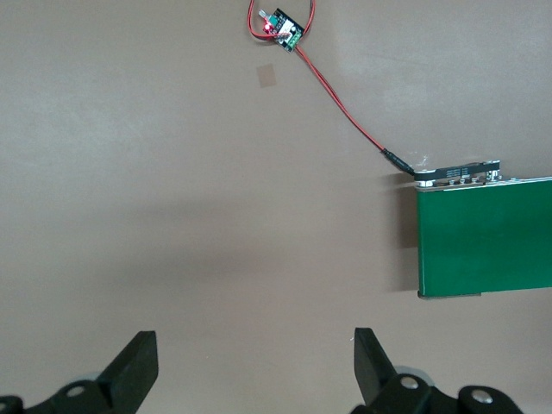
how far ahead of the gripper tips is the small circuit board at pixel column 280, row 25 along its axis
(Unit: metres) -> About 0.319 m
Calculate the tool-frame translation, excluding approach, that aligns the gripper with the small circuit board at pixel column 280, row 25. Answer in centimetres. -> 1.3 cm to the right, 29.0 cm up
